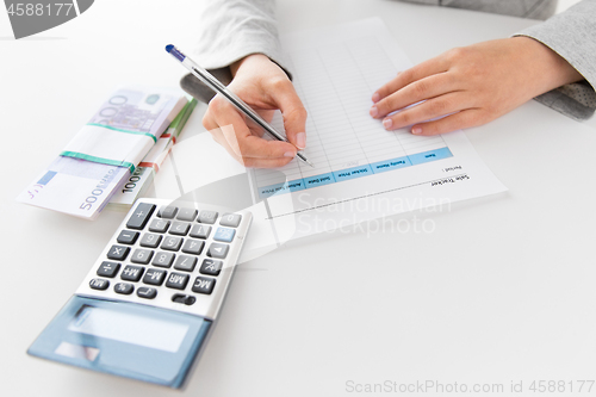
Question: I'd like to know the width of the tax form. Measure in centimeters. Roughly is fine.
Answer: 20

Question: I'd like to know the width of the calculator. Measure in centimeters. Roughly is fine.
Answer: 10

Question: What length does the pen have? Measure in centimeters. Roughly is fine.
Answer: 16

